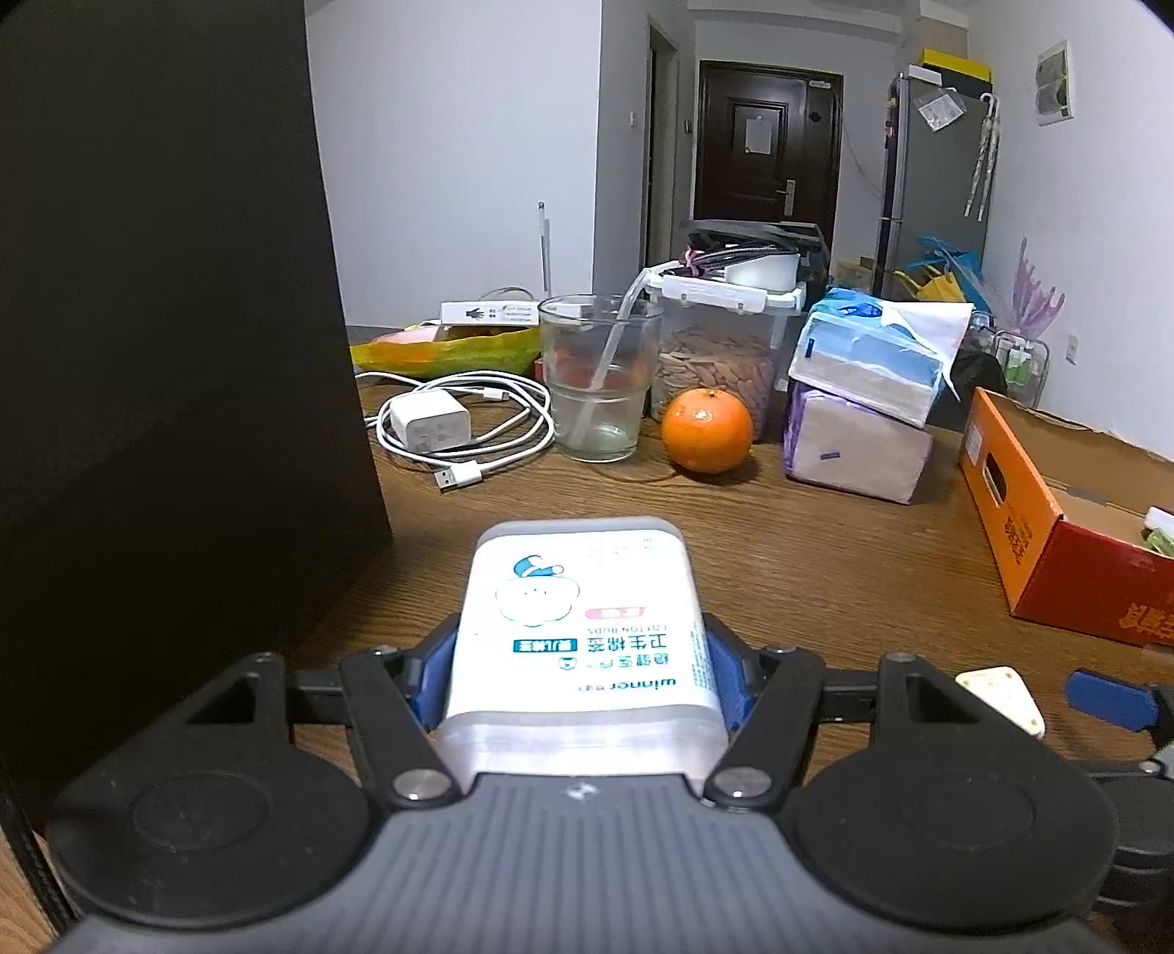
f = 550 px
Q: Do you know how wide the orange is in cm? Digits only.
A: 6.4
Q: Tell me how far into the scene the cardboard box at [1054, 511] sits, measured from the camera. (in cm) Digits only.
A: 21.6
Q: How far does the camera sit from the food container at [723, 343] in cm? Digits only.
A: 39.1
